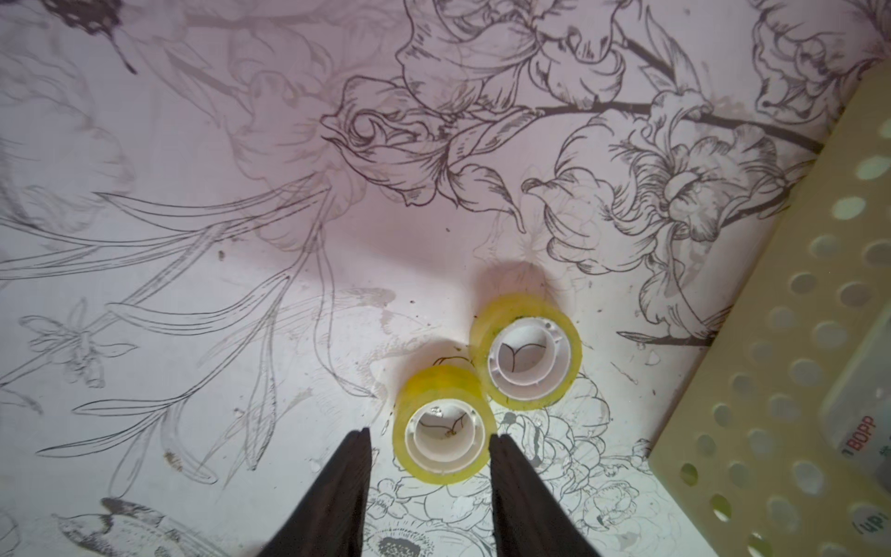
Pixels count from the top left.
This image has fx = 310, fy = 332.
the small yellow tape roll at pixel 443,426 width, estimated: 4.5 cm.
